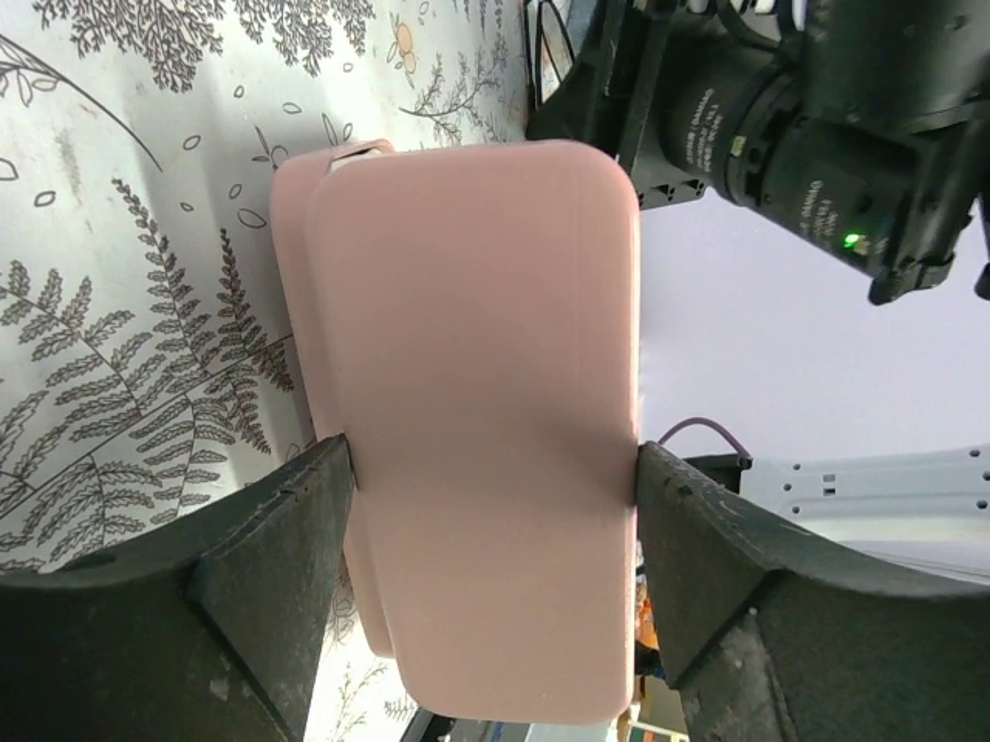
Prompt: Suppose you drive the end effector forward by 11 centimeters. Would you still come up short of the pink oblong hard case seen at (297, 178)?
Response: nope

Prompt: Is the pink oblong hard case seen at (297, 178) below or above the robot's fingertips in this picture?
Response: above

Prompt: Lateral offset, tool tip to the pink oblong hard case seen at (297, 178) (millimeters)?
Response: 46 millimeters to the left

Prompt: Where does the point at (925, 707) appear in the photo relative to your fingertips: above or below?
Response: below

